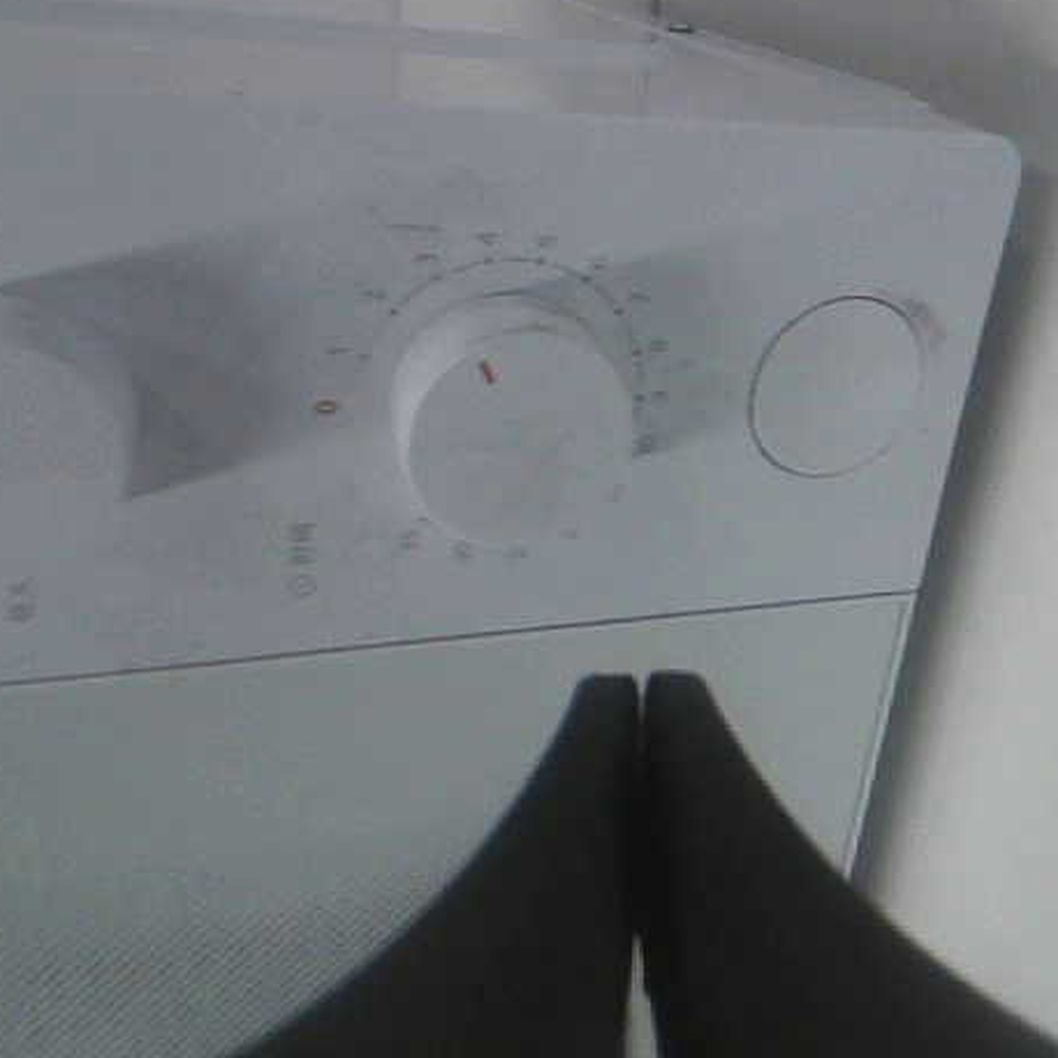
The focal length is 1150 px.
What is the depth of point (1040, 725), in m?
0.230
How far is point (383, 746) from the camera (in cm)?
21.6
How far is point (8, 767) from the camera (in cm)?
19.3
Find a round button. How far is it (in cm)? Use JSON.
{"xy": [834, 385], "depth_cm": 21.2}
